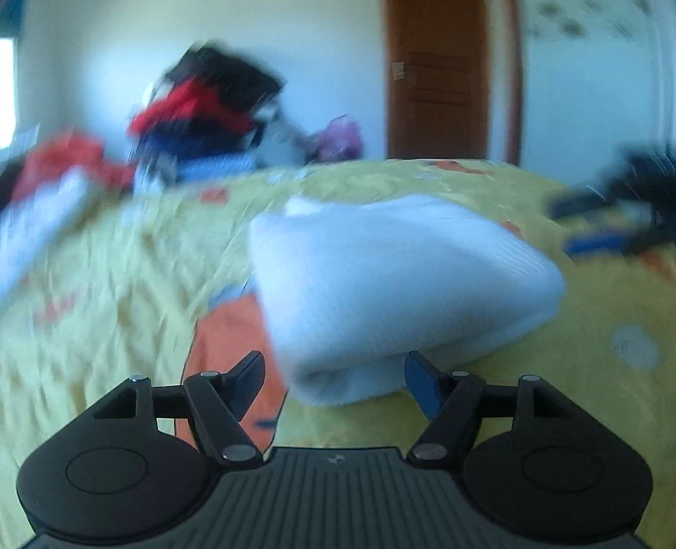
How far back from the lens is the spot at pixel (419, 25)? No need to be exact.
=> 1.9 metres
Between the spot at pixel (475, 86) and the spot at pixel (167, 205), which is at greater depth?
=> the spot at pixel (475, 86)
Is the spot at pixel (221, 427) more in the foreground than the spot at pixel (394, 428)? Answer yes or no.
=> yes
